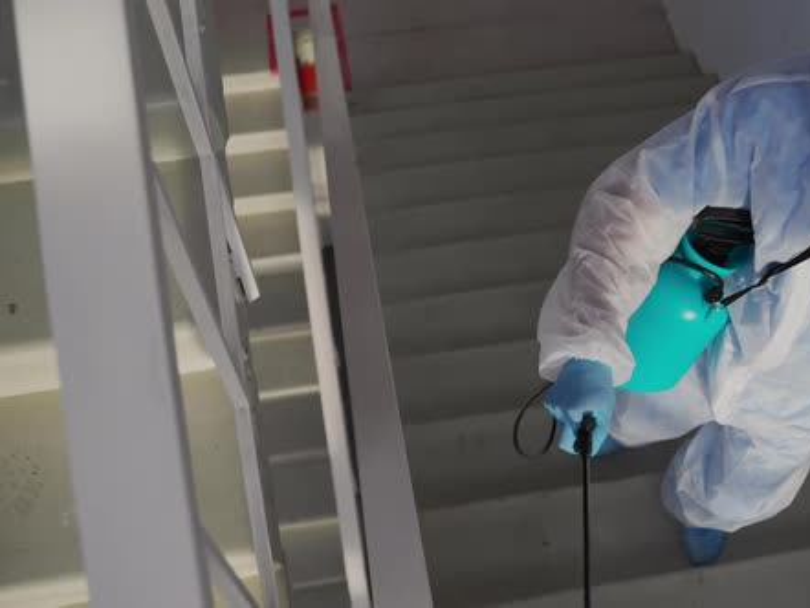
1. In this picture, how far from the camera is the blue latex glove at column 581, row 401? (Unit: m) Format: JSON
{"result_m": 2.46}
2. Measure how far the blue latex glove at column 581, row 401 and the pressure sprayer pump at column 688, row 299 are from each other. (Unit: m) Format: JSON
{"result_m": 0.30}
